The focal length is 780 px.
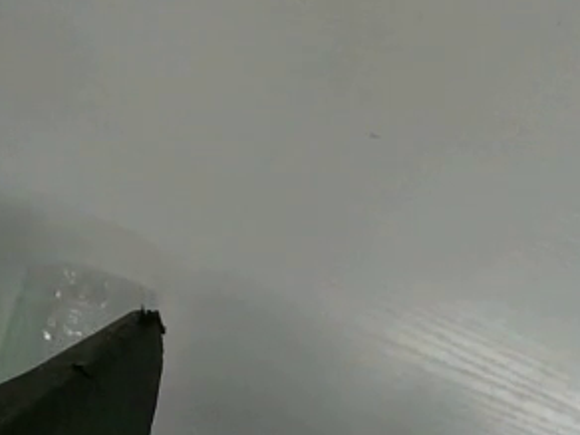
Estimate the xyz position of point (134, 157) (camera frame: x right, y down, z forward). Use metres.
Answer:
(-0.090, -0.035, 0.473)

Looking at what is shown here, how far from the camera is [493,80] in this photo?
1.474 ft

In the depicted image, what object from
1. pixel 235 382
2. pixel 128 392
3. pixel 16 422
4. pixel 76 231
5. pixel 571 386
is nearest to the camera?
pixel 16 422

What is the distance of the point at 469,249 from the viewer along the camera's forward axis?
0.43 meters

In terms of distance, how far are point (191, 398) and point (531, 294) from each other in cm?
19.4

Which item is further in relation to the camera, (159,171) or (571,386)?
(159,171)

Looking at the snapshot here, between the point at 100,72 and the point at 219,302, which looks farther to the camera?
the point at 100,72

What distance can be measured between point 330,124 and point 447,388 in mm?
165

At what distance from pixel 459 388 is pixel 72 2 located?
1.079 feet

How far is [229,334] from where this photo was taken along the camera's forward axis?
1.446 ft

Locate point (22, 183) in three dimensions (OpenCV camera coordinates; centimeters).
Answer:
(-15.4, -2.0, 48.0)

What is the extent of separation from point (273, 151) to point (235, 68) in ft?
0.19

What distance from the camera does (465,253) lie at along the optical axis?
430mm

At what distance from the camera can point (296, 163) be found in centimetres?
45.6

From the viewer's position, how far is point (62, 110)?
1.595ft

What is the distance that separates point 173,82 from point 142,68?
0.02 m

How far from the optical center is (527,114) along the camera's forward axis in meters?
0.44

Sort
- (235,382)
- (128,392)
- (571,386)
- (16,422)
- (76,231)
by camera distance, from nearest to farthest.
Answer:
(16,422)
(128,392)
(571,386)
(235,382)
(76,231)

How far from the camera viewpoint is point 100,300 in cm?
45.7

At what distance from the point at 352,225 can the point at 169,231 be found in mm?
104

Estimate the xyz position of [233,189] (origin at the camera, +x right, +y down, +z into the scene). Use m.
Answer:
(-0.031, -0.016, 0.459)

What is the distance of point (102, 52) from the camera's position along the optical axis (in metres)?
0.49

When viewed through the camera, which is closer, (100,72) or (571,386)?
(571,386)
